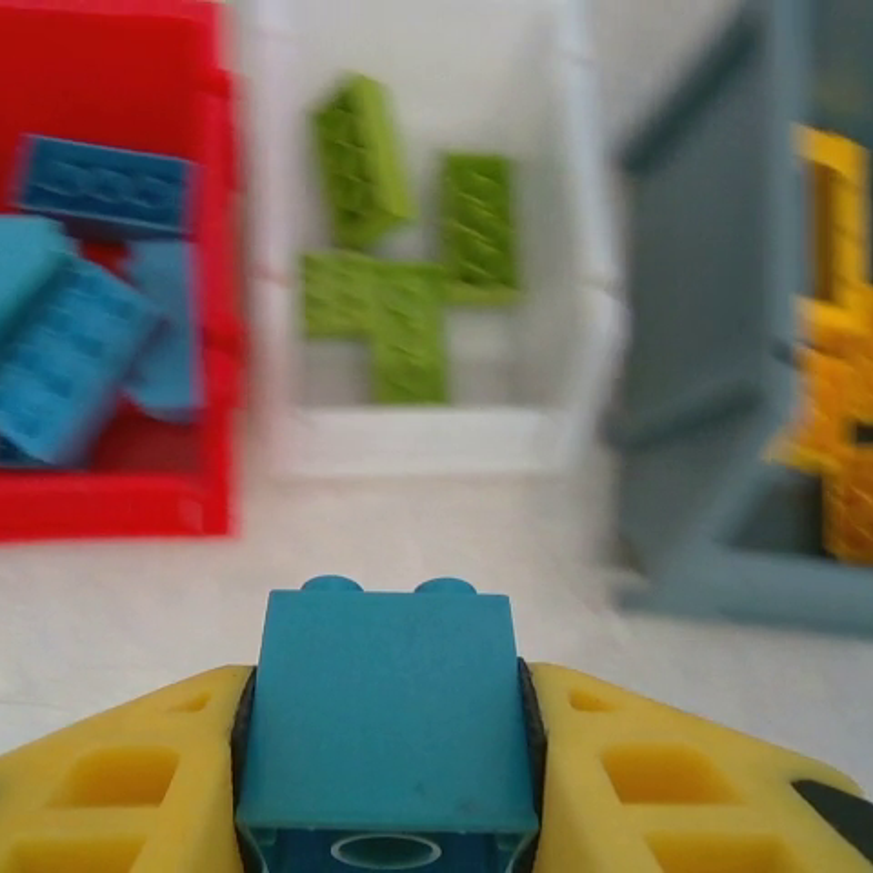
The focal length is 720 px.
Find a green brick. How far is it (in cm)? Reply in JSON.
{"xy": [359, 144], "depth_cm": 29.3}
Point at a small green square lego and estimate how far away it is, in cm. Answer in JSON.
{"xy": [339, 277], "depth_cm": 28.7}
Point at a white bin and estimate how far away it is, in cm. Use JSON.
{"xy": [479, 73], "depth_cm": 30.0}
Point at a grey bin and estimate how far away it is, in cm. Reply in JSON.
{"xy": [717, 522], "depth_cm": 22.8}
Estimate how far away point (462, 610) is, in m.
0.092
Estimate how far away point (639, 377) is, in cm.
30.6
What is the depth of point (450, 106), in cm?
32.0
